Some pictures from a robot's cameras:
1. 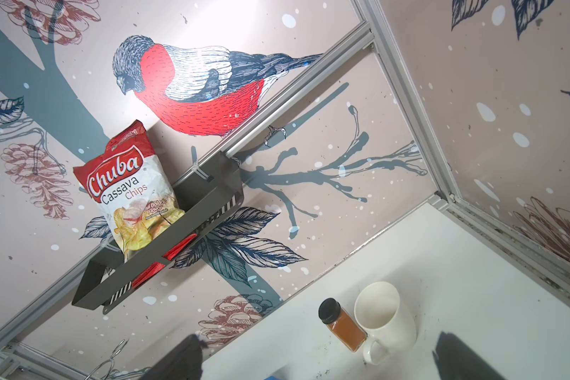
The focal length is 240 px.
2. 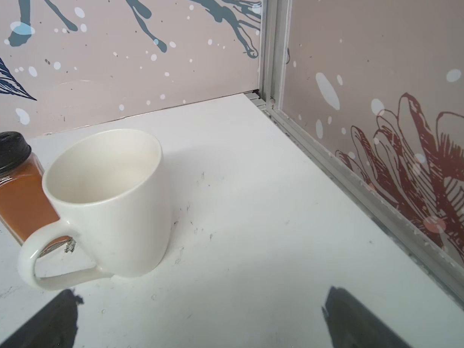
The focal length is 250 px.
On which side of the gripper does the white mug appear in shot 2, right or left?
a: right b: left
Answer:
b: left
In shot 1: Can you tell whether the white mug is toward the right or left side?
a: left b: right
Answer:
b: right
